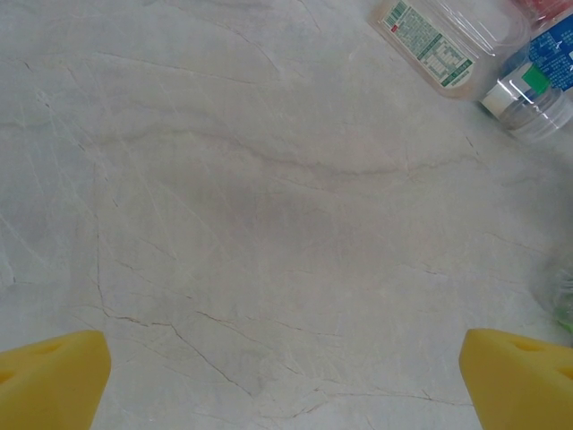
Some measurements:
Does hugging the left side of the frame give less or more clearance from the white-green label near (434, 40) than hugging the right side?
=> More.
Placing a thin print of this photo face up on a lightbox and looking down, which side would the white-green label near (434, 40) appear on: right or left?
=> Right.
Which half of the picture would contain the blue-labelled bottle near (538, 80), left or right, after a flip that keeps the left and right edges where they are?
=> Right.
